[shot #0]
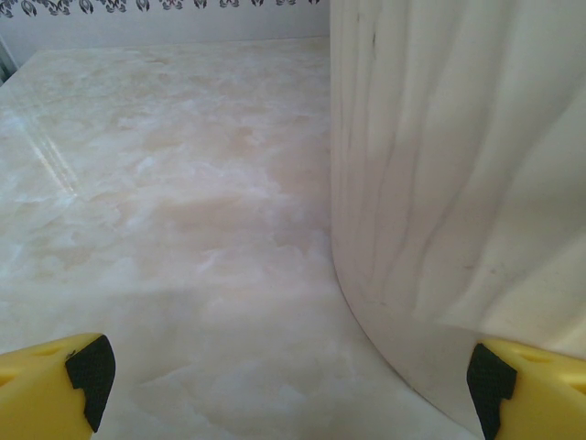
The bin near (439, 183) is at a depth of 87 millimeters.
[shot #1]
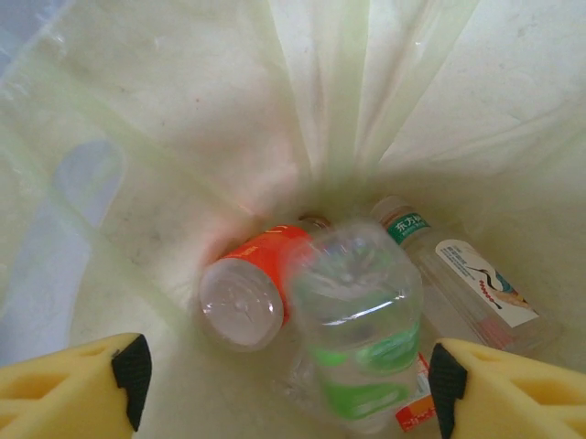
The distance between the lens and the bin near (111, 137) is 130 millimeters.
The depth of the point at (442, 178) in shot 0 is 86 millimeters.
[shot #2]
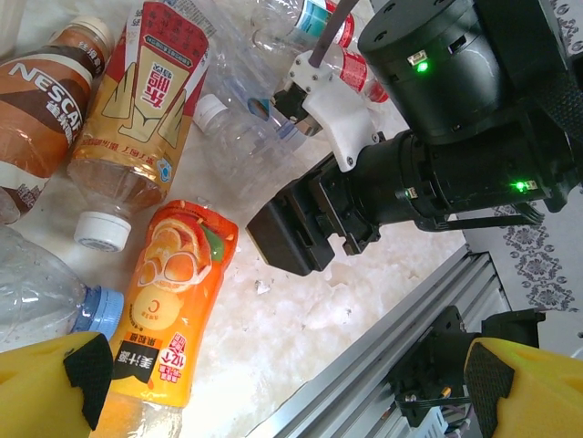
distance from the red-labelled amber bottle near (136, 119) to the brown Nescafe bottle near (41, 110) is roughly 51 millimeters
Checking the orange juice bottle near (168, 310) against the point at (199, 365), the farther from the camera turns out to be the point at (199, 365).
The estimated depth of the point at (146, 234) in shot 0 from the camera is 217 millimeters.
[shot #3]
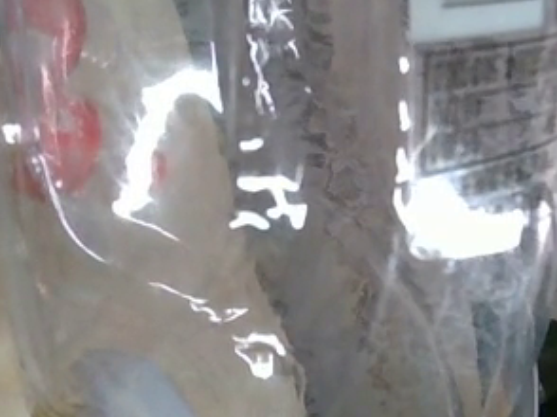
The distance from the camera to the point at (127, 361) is 77 millimeters.
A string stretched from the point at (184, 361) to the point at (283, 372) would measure 10 millimeters.
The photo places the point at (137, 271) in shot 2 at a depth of 230 millimeters.
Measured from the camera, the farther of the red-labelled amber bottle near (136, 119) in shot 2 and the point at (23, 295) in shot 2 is the red-labelled amber bottle near (136, 119) in shot 2.
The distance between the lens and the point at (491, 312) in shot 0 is 90 millimeters.
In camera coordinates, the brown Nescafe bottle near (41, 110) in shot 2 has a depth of 198 millimeters.
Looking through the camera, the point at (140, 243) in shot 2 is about 270 millimeters away.
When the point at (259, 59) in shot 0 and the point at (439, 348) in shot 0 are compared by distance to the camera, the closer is the point at (439, 348) in shot 0.
